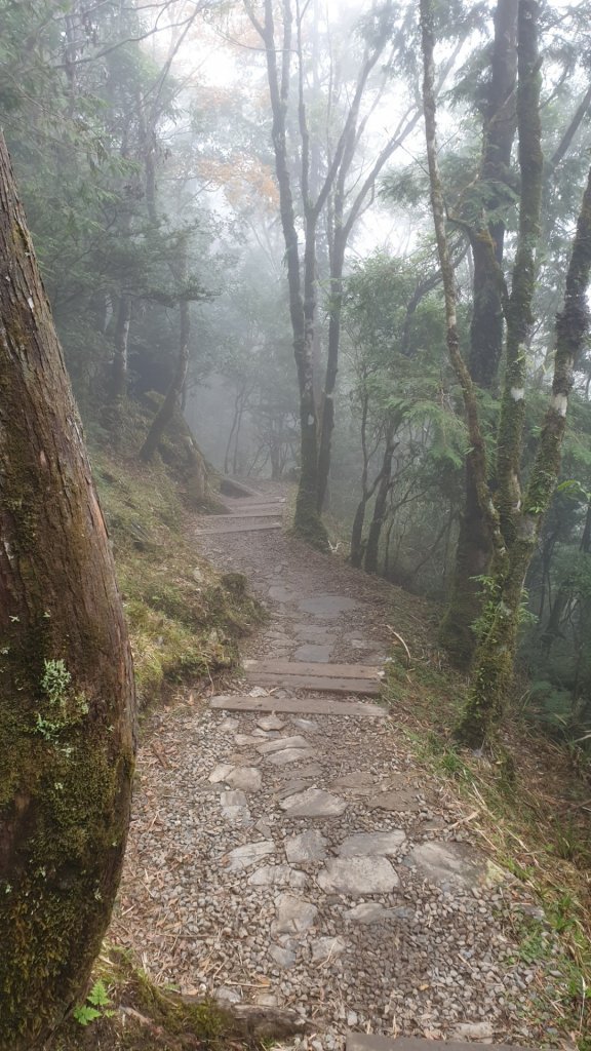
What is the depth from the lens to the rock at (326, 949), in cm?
231.7
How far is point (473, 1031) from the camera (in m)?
2.006
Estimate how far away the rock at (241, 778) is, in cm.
352.5
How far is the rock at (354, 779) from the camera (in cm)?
353.2
